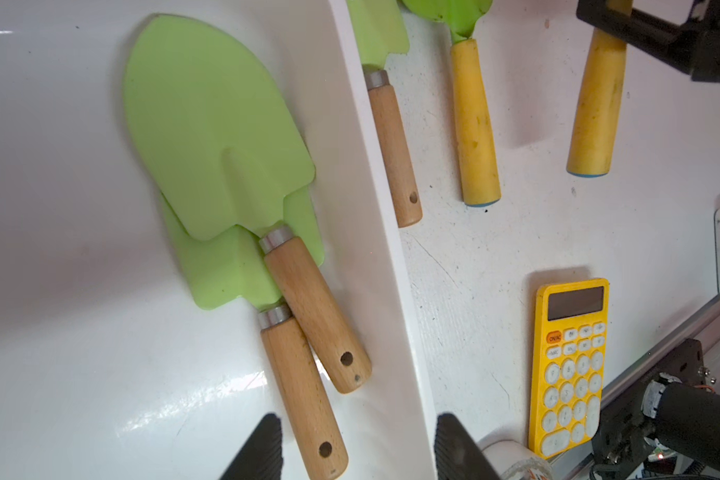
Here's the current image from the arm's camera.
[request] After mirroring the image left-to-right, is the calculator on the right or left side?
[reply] left
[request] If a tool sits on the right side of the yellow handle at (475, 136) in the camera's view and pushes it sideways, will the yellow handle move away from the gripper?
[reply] no
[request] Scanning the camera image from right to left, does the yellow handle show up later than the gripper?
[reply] no
